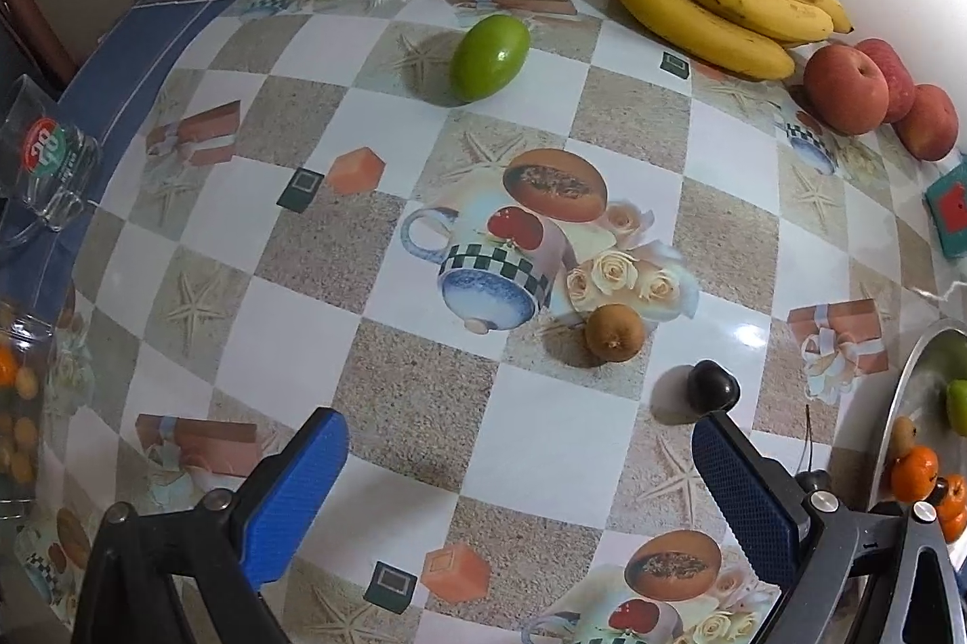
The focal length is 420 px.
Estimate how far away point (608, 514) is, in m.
0.165
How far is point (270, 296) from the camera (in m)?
0.181
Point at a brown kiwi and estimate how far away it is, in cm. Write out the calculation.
Location: (614, 332)
Edges: (582, 334), (647, 331)
Size in pixels = √((647 - 582)² + (334 - 331)²) = 65 px
Actual size ≈ 2.7 cm
Distance = focal length · actual size / size in pixels = 420 · 2.7 / 65 = 17.4 cm
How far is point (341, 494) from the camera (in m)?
0.159
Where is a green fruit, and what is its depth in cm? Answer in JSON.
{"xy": [489, 57], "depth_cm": 19.1}
